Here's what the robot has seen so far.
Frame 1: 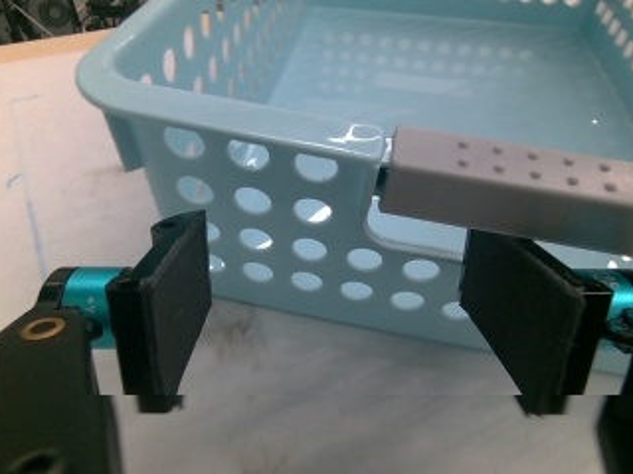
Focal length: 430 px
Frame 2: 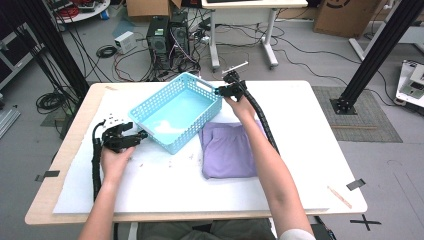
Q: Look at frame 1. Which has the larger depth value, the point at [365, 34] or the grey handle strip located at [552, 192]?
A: The point at [365, 34] is further away.
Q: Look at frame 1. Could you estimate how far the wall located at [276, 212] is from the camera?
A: 10.7 cm or so.
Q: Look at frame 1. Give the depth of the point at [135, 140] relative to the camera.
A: It's about 10.2 cm away.
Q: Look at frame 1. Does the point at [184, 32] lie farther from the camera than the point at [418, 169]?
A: yes
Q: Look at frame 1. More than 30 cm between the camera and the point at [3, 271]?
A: no
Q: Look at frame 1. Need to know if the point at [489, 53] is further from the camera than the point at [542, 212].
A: yes
